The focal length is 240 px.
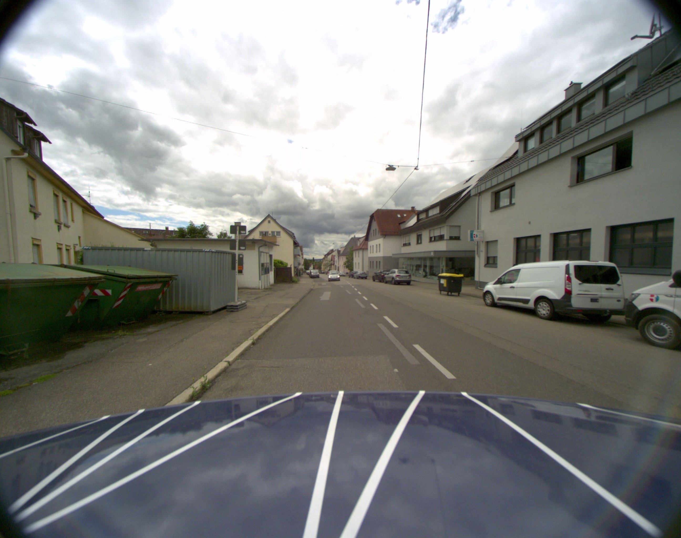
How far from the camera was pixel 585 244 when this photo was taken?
10.4 m

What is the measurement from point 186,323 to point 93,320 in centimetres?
204

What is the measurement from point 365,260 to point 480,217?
4276 cm

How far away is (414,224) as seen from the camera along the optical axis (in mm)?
31703

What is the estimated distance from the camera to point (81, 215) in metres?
18.8

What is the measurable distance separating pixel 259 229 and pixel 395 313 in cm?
4800

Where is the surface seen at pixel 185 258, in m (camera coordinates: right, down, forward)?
(-5.01, -0.43, 7.68)

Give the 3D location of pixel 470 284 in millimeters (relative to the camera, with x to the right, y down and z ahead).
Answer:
(12896, 1284, 24017)

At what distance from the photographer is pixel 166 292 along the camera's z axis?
7.30 m

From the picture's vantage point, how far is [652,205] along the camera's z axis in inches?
311

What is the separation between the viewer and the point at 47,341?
4550 mm

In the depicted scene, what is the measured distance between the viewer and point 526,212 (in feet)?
43.2

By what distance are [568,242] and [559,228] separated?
0.75 metres

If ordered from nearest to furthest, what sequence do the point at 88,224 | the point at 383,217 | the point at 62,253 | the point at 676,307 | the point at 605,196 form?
the point at 676,307, the point at 605,196, the point at 62,253, the point at 88,224, the point at 383,217

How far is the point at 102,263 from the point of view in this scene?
25.1ft

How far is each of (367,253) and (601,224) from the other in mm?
50678

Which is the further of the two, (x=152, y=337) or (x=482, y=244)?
(x=482, y=244)

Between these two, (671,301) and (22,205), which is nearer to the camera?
(671,301)

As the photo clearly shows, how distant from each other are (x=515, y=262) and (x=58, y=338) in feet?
60.7

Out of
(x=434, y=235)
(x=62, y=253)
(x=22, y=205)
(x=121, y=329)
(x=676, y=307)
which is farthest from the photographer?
(x=434, y=235)

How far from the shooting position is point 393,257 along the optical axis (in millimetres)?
36113

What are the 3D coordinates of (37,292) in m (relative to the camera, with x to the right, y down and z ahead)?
(-4.93, 0.33, 3.88)
